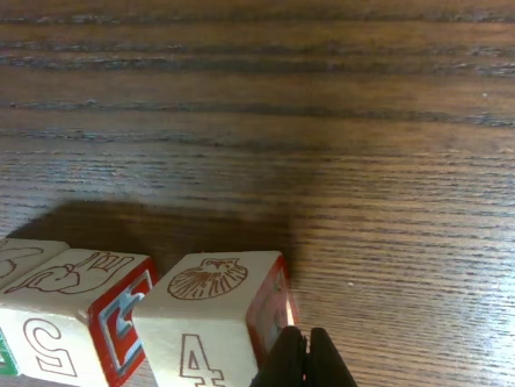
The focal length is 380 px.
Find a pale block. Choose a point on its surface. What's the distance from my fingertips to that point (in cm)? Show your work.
Where the fingertips would meet: at (302, 346), depth ≈ 9.5 cm
Pale block: at (63, 308), depth ≈ 9.5 cm
Forward = object depth - fingertip depth = 9.5 - 9.5 = 0.0 cm
Right of the fingertips ≈ -6.1 cm
Down from the fingertips ≈ -0.9 cm
Total distance = √(forward² + right² + down²) = √(0.0² + (-6.1)² + (-0.9)²) = 6.2 cm
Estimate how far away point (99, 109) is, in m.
0.106
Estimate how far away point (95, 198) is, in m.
0.118
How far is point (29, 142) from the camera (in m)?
0.116
